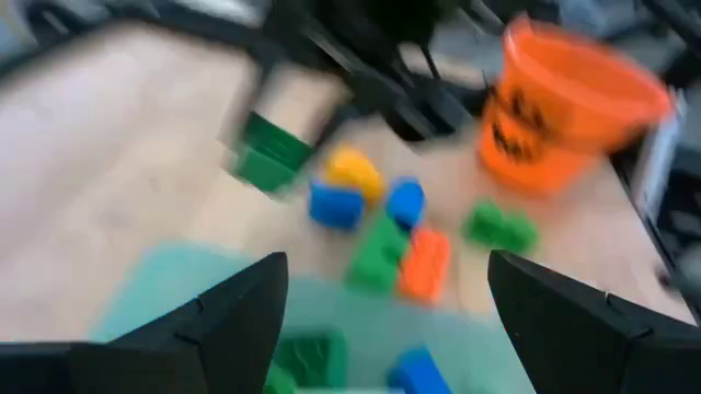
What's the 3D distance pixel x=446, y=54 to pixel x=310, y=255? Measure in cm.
48.7 cm.

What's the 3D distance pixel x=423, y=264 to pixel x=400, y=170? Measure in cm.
13.9 cm.

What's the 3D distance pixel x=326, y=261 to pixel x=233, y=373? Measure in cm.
22.6 cm.

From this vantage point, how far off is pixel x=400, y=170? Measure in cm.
39.7 cm.

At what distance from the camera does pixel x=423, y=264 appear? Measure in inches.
11.3 in.

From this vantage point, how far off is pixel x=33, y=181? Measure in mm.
293 mm.

